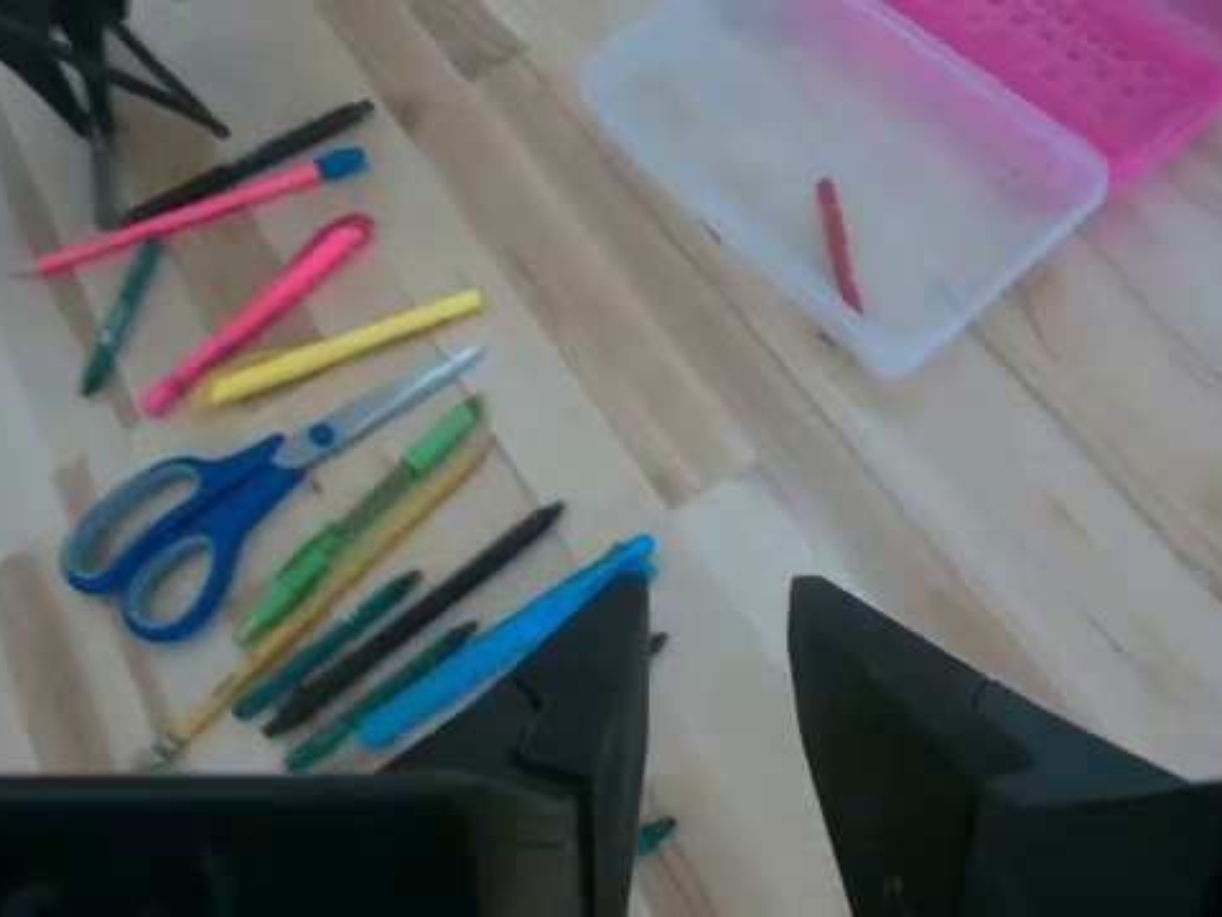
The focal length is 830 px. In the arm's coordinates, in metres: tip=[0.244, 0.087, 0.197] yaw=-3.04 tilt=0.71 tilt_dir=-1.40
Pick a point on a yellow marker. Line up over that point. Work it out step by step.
Yellow marker: pixel (258, 373)
Spot straight below the gripper: (705, 714)
Error right in the image ≈ -0.198 m
Error up in the image ≈ 0.149 m
Image right, in the arm's axes = (cos(yaw), sin(yaw)) = (cos(-3.04), sin(-3.04)) = (-0.995, -0.101)
Image up, in the arm's axes = (-sin(yaw), cos(yaw)) = (0.101, -0.995)
Move = error right × image right + error up × image up = -0.198 × (-0.995, -0.101) + 0.149 × (0.101, -0.995) = (0.212, -0.128) m
New position = tip + move = (0.244, 0.087) + (0.212, -0.128) = (0.456, -0.041) m
Distance to move = √(0.212² + (-0.128)²) = 0.248 m
Lined up before the move (within 0.02 m)? 0.248 ≥ 0.02, so no
